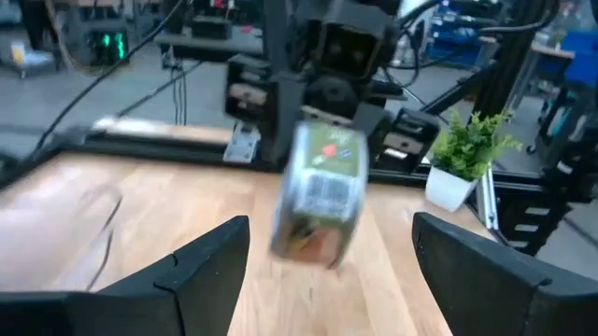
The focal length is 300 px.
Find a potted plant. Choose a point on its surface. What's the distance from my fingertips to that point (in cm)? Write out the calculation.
Where the fingertips would meet: at (329, 223), depth ≈ 11.0 cm
Potted plant: at (468, 146), depth ≈ 45.7 cm
Forward = object depth - fingertip depth = 45.7 - 11.0 = 34.7 cm
Right of the fingertips ≈ 24.4 cm
Down from the fingertips ≈ -5.7 cm
Straight-line distance = sqrt(forward^2 + right^2 + down^2) = sqrt(34.7^2 + 24.4^2 + (-5.7)^2) = 42.8 cm
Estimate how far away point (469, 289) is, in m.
0.075
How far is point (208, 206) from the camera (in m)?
0.444
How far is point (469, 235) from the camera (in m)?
0.083
